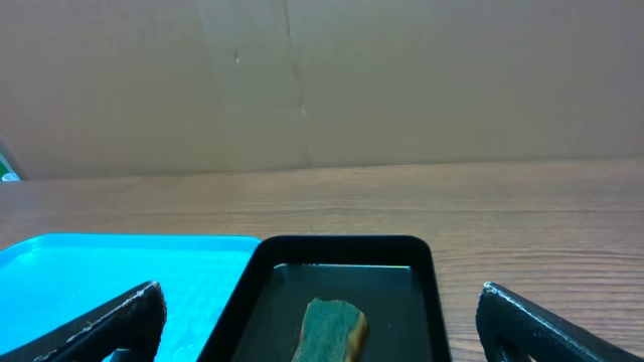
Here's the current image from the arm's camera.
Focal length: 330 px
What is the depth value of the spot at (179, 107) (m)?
Around 0.647m.

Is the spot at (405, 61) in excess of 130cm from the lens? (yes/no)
No.

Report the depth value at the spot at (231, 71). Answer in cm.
Around 59.9cm.

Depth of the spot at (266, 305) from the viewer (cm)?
Around 33.7cm.

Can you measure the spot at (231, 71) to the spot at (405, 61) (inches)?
Around 12.2in.

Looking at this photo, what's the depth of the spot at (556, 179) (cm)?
Around 50.4cm.

